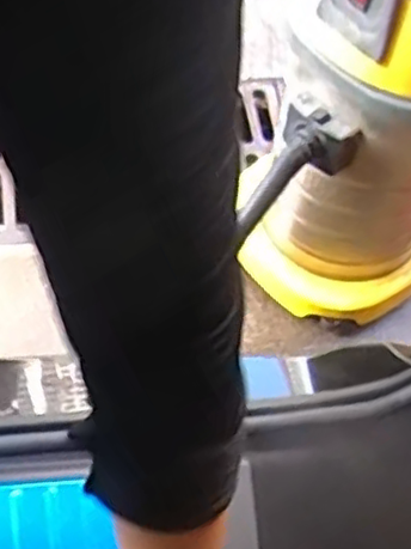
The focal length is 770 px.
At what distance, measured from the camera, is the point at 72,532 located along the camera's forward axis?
0.522 m

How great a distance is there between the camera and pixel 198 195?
0.968ft

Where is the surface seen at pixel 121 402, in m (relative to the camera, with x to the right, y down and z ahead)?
(-0.039, 0.059, 0.349)

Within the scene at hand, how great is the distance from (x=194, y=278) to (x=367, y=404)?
0.218 meters

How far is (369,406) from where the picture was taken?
1.576 ft

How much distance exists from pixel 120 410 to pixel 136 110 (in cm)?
14.3

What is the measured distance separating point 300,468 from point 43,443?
190 mm

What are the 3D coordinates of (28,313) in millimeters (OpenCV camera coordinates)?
(-208, 47, 890)

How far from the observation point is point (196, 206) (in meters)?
0.297

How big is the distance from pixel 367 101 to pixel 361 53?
68 mm

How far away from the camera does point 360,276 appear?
4.426 ft

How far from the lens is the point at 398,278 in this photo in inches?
54.41

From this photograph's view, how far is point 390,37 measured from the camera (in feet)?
3.058

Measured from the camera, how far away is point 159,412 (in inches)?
13.11

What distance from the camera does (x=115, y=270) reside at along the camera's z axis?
30.5 centimetres

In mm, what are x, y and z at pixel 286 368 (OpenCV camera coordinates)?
(66, 78, 625)
